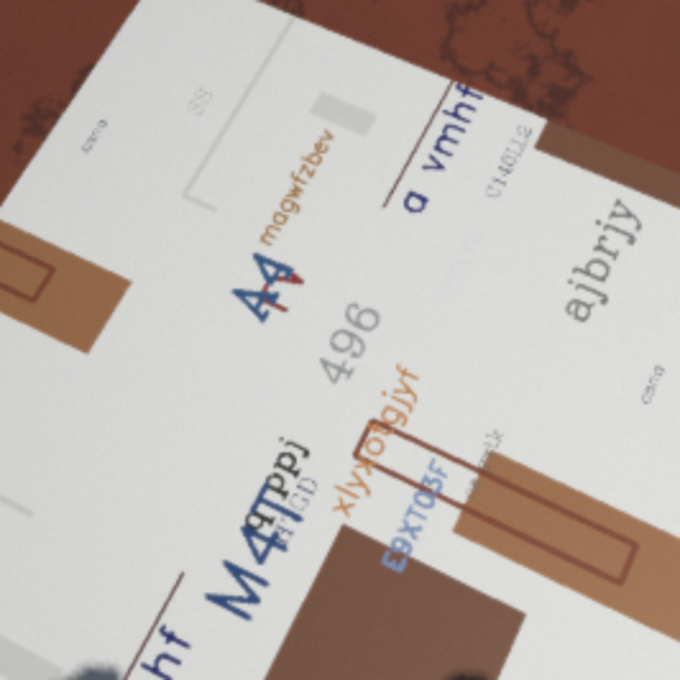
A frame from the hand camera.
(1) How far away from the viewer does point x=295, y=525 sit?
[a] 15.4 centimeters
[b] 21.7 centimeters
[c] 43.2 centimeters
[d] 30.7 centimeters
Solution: [b] 21.7 centimeters
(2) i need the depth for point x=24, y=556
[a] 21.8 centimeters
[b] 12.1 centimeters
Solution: [a] 21.8 centimeters
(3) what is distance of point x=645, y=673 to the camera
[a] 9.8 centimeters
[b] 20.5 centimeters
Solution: [b] 20.5 centimeters
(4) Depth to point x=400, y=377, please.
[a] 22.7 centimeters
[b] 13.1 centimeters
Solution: [a] 22.7 centimeters
